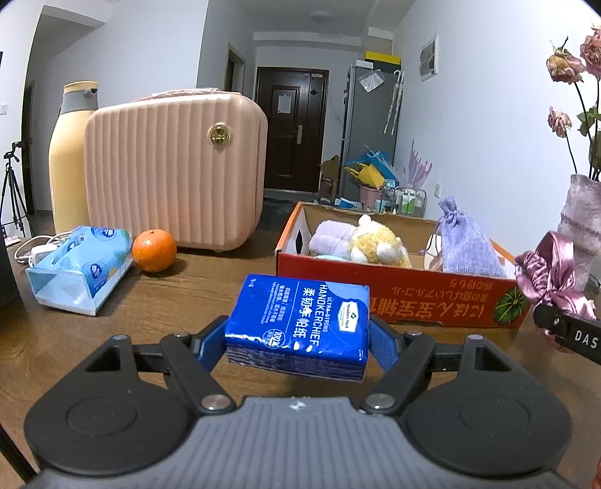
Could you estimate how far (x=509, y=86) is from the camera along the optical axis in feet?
2.652

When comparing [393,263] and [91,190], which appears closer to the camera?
[393,263]

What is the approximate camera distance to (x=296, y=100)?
4.093 m

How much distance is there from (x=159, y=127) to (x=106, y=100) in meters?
2.944

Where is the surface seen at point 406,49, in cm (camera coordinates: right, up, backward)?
(109.5, 205.9, -217.7)

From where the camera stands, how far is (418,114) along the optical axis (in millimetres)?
2002

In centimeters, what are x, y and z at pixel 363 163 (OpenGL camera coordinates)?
(62.4, 85.3, -259.4)

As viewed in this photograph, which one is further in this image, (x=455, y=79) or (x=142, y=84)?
(x=142, y=84)

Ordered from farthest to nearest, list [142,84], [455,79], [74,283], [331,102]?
[331,102], [142,84], [455,79], [74,283]

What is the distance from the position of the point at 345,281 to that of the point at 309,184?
14.888 feet

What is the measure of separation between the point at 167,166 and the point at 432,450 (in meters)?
0.411

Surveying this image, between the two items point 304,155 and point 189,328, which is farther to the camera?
point 304,155

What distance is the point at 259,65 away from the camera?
385.1 cm

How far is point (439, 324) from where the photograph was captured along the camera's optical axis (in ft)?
0.931

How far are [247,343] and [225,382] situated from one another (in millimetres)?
104

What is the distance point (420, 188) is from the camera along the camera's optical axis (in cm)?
196.8

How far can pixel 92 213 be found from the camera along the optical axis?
1.249 feet

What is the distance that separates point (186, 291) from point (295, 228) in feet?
0.523

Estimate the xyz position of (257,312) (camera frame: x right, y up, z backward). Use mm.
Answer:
(-21, -30, -137)

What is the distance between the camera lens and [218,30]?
7.221 ft

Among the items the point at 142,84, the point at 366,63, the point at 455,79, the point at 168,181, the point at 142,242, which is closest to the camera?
the point at 142,242

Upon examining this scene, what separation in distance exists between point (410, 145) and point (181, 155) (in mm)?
2358

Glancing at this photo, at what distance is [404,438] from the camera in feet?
0.149
